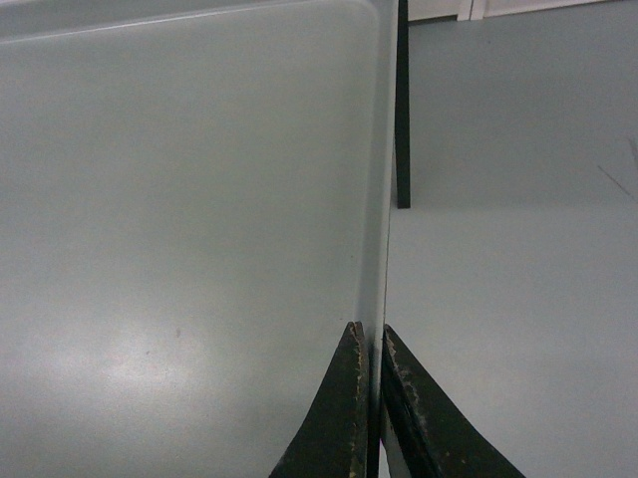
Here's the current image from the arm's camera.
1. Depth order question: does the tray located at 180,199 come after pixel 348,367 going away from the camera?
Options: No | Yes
Yes
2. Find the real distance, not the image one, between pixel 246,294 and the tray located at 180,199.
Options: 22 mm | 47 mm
47 mm
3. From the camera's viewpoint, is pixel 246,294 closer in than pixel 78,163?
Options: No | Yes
Yes
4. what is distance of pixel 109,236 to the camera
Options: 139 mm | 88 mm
139 mm
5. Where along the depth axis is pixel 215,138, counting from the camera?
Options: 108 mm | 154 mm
154 mm
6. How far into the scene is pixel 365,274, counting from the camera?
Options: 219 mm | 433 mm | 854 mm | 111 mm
111 mm
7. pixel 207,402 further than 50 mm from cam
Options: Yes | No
Yes
